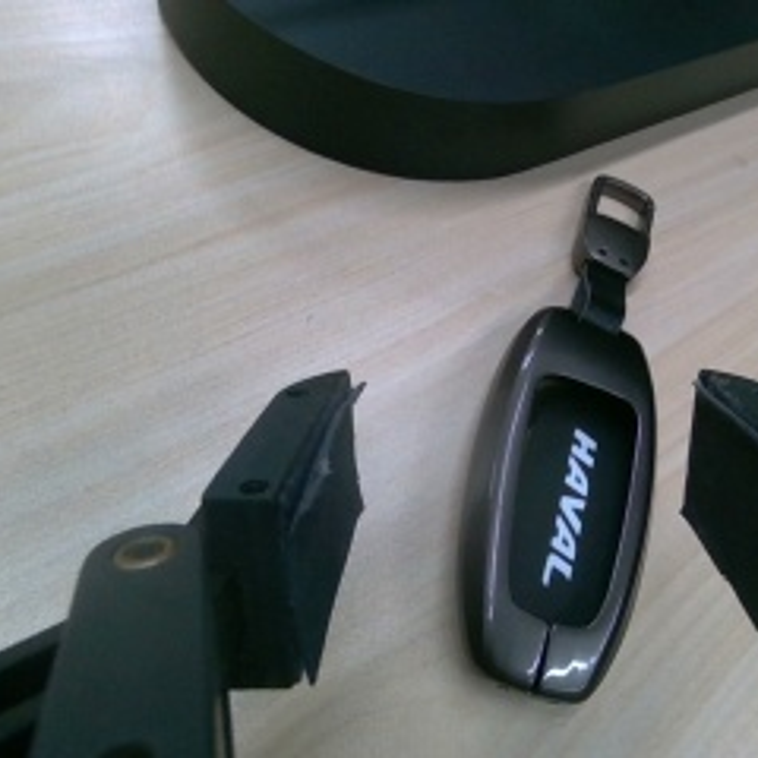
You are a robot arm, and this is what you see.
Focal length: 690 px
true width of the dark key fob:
4.0 cm.
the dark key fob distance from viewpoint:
15.2 cm.
